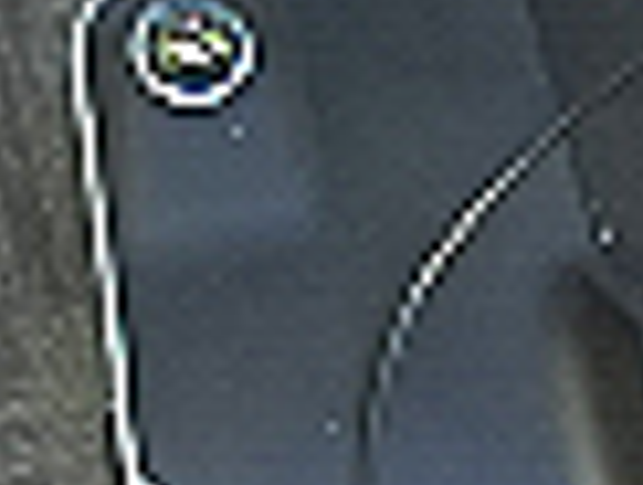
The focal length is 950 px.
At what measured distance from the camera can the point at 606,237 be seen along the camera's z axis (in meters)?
0.474

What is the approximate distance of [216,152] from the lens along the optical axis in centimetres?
44.4

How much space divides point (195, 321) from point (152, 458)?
6.1cm

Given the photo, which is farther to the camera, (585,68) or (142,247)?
(585,68)

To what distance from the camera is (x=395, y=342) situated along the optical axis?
41.6cm

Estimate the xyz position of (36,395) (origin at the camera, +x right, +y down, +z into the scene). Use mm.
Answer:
(-195, 107, 677)

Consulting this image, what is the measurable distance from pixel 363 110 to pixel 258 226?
0.078 metres

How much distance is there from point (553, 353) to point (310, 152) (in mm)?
146

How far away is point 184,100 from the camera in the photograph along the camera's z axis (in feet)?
1.466

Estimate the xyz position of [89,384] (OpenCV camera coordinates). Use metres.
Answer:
(-0.161, 0.101, 0.683)

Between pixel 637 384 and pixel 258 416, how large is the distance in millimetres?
165

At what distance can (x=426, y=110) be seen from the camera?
0.462m

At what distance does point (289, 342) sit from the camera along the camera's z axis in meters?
0.417

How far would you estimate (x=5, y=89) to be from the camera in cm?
72.3

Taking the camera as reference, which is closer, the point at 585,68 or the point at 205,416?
the point at 205,416

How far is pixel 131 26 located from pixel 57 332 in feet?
0.973

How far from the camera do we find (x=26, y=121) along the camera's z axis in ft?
2.360

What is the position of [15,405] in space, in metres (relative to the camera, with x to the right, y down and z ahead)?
(-0.208, 0.114, 0.674)

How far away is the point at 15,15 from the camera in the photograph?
736mm

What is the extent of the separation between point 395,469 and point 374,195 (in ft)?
0.417
